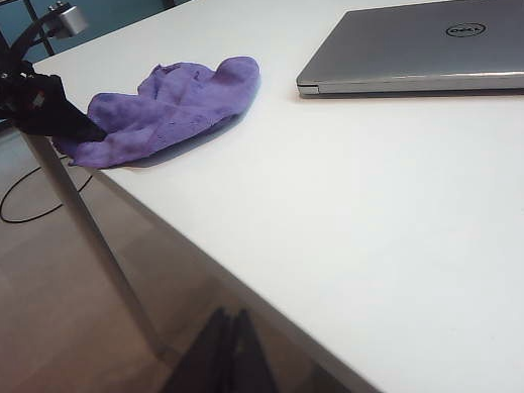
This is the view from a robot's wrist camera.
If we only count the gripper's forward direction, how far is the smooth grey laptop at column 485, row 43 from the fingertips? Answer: Approx. 39.2 cm.
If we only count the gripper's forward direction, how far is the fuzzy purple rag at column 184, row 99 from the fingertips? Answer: Approx. 40.8 cm.
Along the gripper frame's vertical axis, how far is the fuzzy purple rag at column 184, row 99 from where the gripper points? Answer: Go 14.2 cm down.
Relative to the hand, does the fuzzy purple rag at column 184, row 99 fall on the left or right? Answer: I'm going with left.
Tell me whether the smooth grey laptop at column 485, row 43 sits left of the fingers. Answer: nope
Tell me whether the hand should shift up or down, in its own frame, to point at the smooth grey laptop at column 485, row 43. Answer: Shift down.
